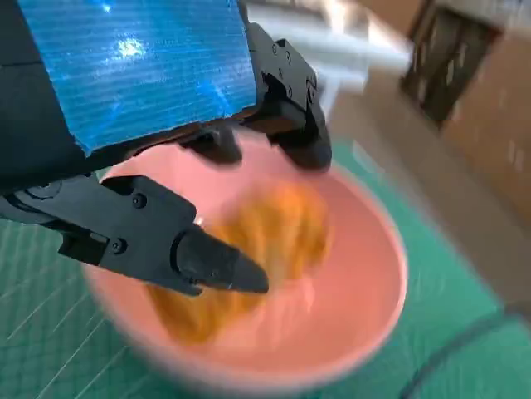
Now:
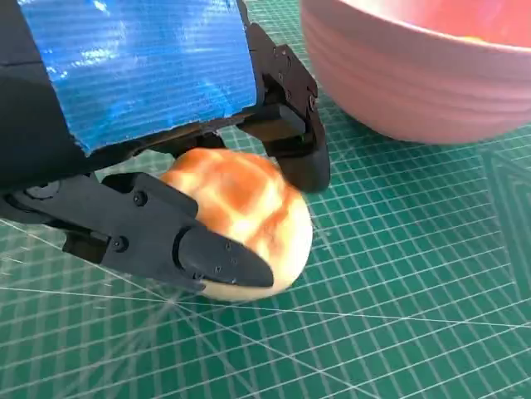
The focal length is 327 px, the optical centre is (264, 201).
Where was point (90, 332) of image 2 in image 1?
out of view
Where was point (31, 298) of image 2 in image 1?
out of view
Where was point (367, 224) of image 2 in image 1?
out of view
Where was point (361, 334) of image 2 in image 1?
out of view
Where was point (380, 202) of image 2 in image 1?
out of view
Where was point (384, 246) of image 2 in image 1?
out of view
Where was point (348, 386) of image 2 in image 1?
out of view
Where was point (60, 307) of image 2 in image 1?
out of view
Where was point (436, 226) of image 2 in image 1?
out of view
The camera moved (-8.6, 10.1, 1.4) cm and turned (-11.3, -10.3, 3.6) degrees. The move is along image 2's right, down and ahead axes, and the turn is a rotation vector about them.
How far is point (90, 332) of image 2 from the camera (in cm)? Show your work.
Match in image 1: out of view, so can't triangulate
Depth ≈ 14.6 cm
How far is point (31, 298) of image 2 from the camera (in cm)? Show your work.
Match in image 1: out of view, so can't triangulate
Depth ≈ 15.3 cm
